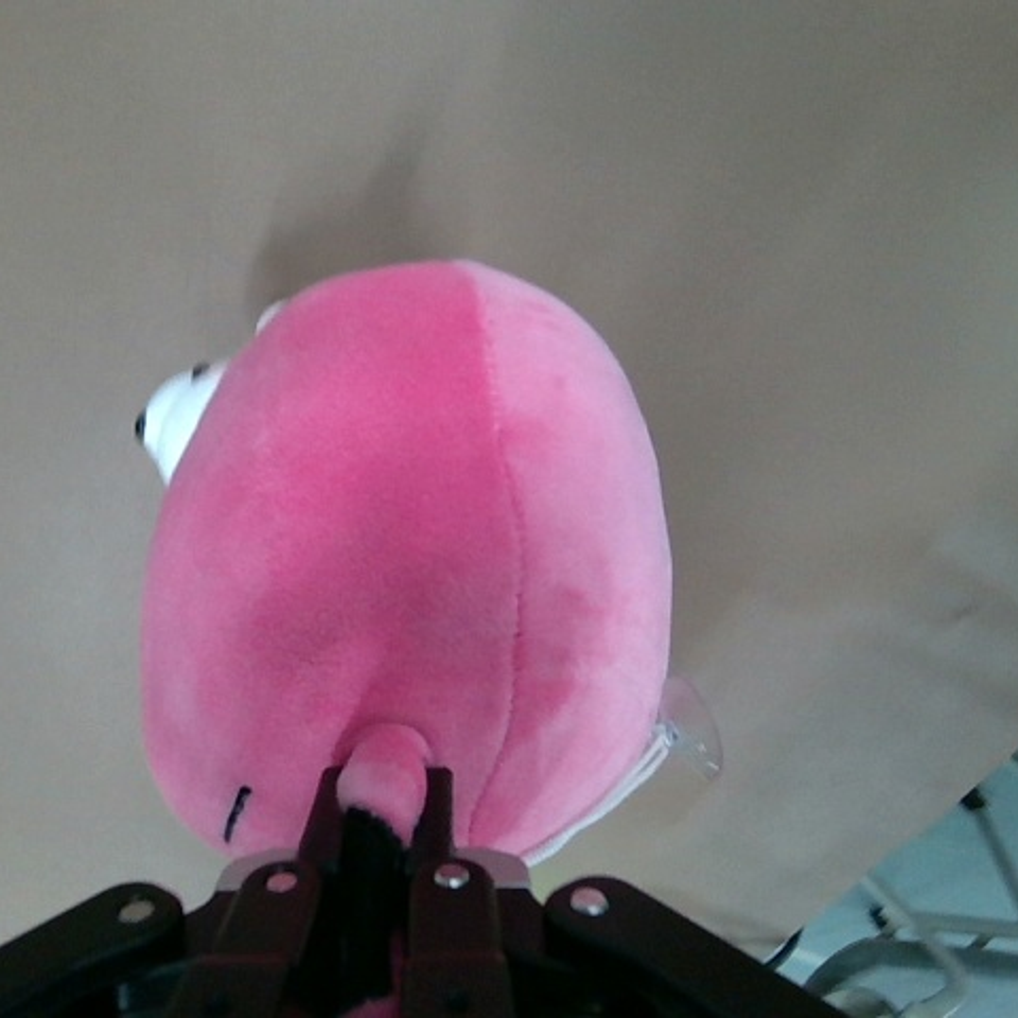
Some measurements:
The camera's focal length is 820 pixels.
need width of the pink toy Just about 12 cm.
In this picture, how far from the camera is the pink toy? Around 16 cm.
